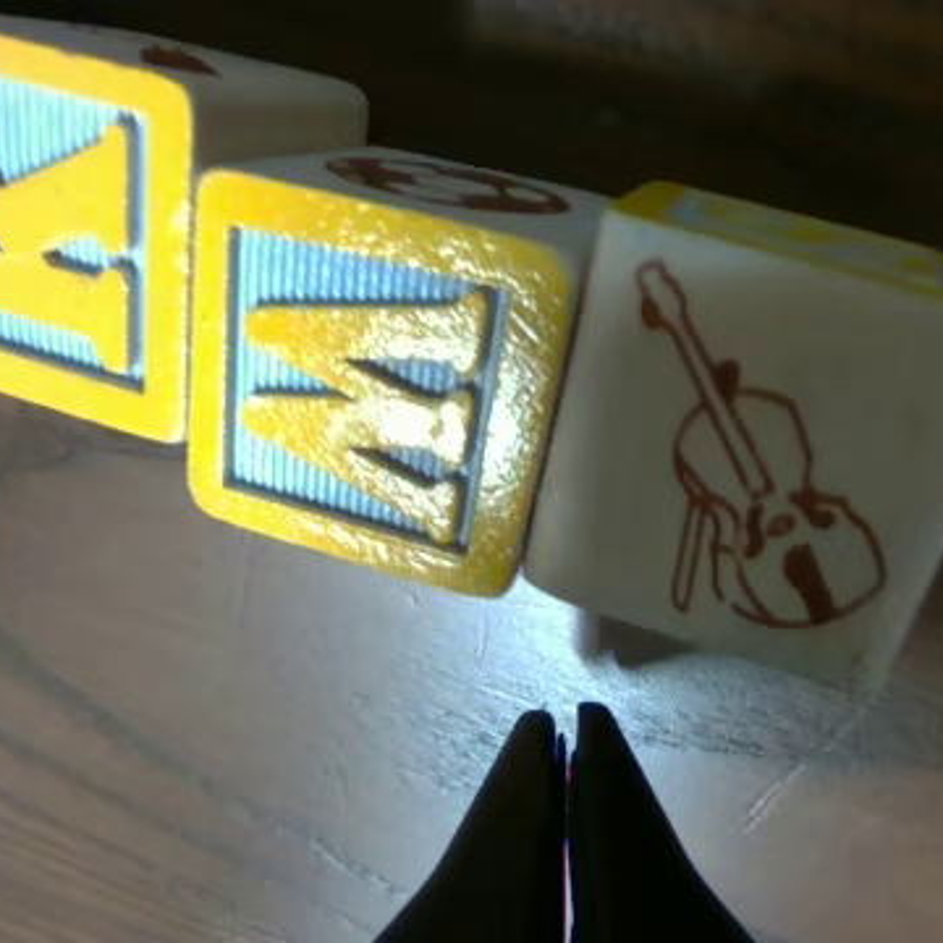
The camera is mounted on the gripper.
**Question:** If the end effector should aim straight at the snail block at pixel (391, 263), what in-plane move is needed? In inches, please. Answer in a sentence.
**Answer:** Aligning the claw with the snail block at pixel (391, 263) in the end effector's frame takes 0.4in to the left and 2.3in up.

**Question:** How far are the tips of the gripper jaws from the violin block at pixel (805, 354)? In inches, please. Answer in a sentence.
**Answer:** The straight-line distance between the gripper tips and the violin block at pixel (805, 354) is 2.3in.

